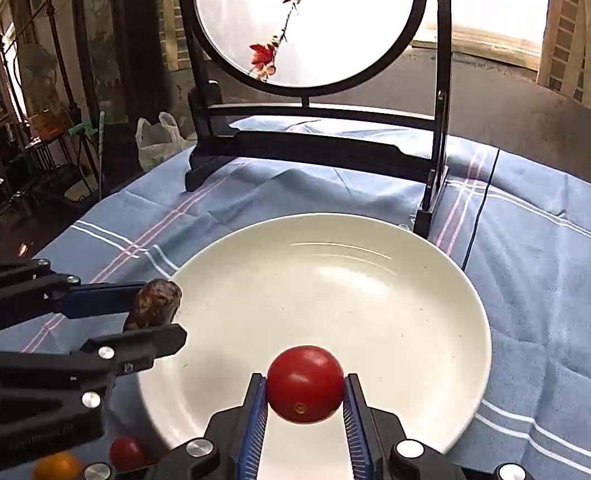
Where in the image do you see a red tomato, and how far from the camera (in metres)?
[306,383], 0.105 metres

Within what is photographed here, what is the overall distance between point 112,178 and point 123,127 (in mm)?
365

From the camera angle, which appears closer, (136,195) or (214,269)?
(214,269)

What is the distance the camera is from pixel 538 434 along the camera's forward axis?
0.16 m

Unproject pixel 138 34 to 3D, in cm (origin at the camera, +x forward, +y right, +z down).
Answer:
(120.0, -67.6, -93.2)

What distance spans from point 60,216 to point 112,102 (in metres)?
1.30

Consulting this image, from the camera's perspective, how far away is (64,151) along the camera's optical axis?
257.4 centimetres

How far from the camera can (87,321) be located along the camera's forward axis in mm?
287

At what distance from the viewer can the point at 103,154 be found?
1.68 m

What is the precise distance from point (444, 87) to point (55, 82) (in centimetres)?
237.4

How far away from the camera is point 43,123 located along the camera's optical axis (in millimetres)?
2142

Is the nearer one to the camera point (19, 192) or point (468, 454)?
point (468, 454)

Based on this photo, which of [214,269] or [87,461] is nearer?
[87,461]

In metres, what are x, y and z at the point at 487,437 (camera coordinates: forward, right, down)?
(0.170, 0.127, 0.124)

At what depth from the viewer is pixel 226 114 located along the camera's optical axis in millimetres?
479

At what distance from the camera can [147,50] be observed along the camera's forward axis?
127.0 centimetres

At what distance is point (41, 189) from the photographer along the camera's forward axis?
256.1 cm
